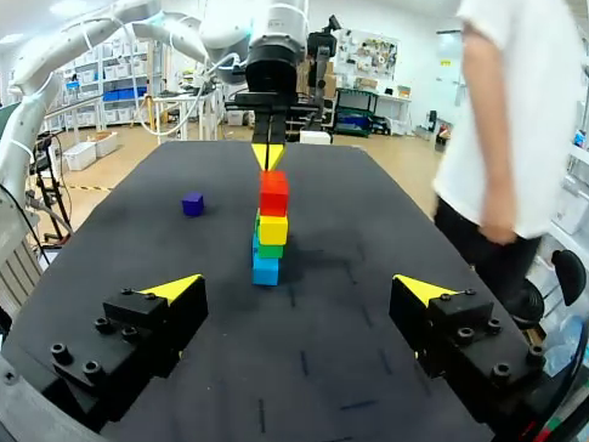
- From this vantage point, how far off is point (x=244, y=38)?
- ~34.1 cm.
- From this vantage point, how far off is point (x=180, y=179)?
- ~54.4 cm.
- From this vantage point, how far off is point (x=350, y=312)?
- ~28.9 cm.
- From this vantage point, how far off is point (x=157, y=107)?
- ~195.4 cm.
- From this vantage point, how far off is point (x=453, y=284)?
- ~32.4 cm.
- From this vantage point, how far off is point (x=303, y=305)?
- ~29.6 cm.
